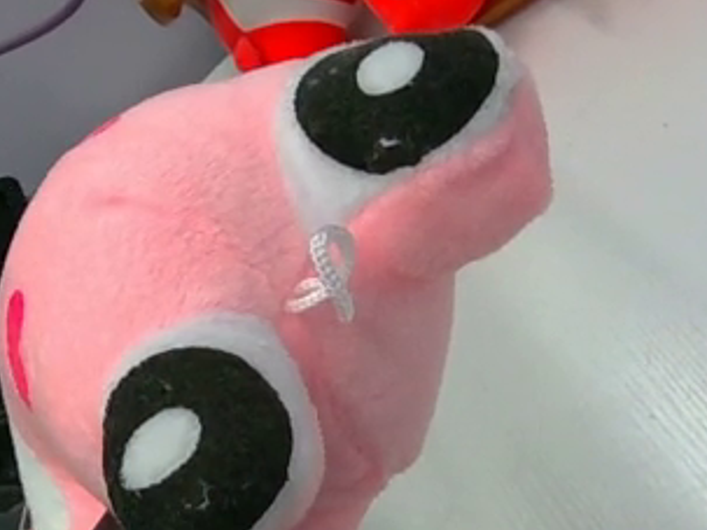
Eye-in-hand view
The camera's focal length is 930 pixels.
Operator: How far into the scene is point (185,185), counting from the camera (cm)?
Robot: 13.4 centimeters
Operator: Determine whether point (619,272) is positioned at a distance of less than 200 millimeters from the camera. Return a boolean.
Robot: false
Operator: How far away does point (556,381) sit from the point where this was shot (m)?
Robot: 0.506 meters
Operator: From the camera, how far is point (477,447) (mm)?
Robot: 510 millimeters
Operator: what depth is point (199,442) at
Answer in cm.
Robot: 10.5 centimeters
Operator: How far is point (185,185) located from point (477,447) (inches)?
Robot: 15.8 inches
